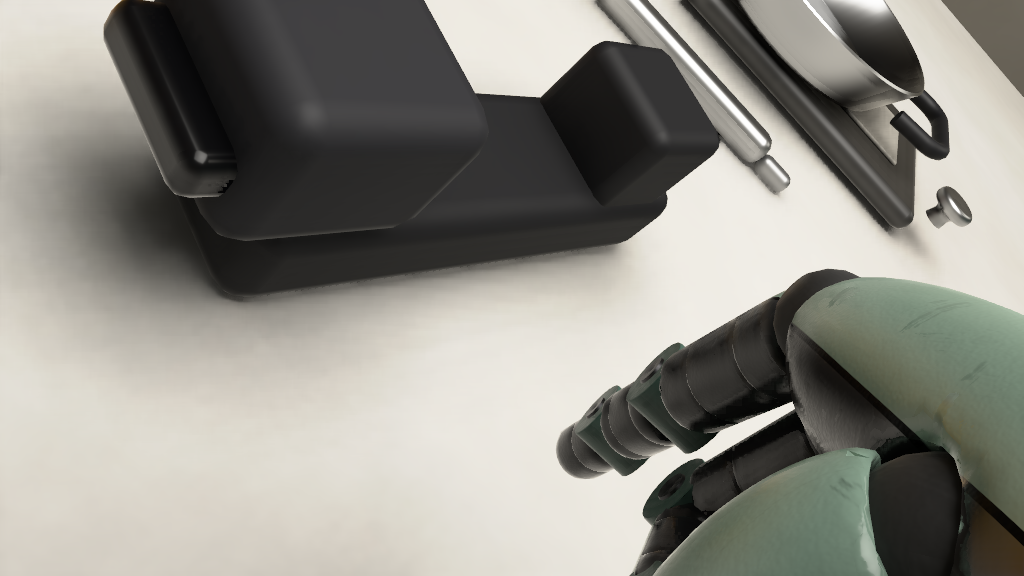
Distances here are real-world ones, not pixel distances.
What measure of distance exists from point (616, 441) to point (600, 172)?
0.133 m

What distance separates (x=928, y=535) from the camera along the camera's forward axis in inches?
2.77

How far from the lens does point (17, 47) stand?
0.212 m

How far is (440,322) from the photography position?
10.06 inches

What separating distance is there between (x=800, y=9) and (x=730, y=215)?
0.139 m

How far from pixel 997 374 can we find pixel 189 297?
0.172 m

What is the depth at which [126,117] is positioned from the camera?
222mm

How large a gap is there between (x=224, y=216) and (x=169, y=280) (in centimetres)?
4.2

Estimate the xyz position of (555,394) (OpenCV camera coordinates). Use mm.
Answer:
(13, 31, 271)

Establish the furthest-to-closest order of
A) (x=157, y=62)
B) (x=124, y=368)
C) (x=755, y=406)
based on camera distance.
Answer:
1. (x=124, y=368)
2. (x=157, y=62)
3. (x=755, y=406)

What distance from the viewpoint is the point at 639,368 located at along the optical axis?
0.306 m

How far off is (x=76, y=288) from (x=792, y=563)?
164 millimetres

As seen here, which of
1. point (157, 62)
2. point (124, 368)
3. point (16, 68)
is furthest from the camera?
point (16, 68)

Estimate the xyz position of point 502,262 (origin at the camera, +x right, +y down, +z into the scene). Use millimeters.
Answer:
(-3, -8, 288)

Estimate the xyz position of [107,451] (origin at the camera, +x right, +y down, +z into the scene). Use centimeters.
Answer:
(-7.7, 3.1, 17.7)

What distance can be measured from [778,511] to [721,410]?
2.42 inches

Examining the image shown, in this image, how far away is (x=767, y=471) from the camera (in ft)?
0.441

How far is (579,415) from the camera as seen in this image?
0.896 ft

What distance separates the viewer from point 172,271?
20.8 centimetres

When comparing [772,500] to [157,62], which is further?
[157,62]

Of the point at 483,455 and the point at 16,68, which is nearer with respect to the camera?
the point at 16,68

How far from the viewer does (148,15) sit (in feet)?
0.557
